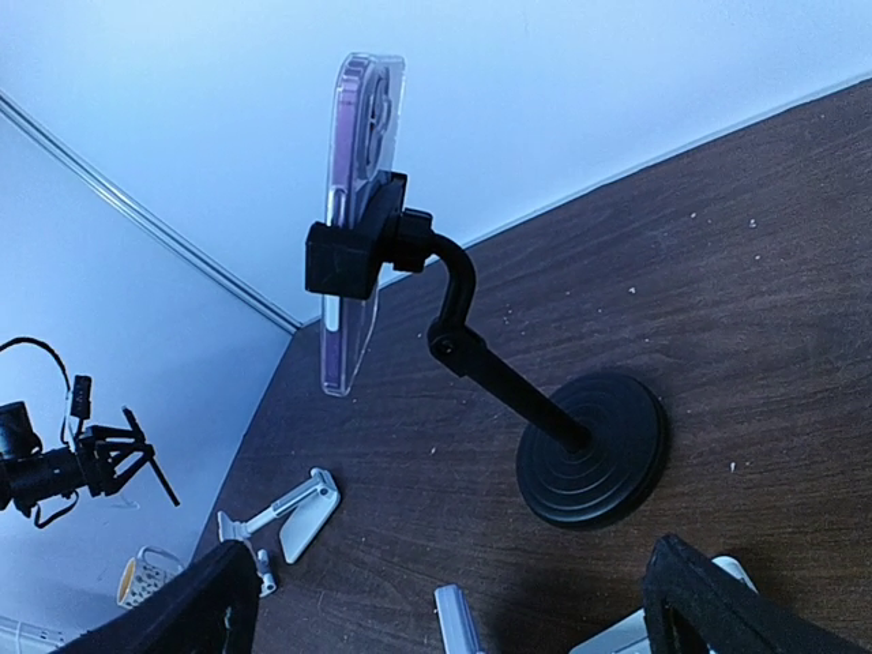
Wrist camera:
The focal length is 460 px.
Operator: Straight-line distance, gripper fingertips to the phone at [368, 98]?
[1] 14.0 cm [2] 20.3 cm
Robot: 1
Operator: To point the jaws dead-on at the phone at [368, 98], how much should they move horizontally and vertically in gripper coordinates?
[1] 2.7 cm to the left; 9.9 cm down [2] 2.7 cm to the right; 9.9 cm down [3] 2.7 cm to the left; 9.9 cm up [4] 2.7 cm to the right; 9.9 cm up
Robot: 3
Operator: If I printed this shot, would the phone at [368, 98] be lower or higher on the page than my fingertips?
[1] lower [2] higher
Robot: 2
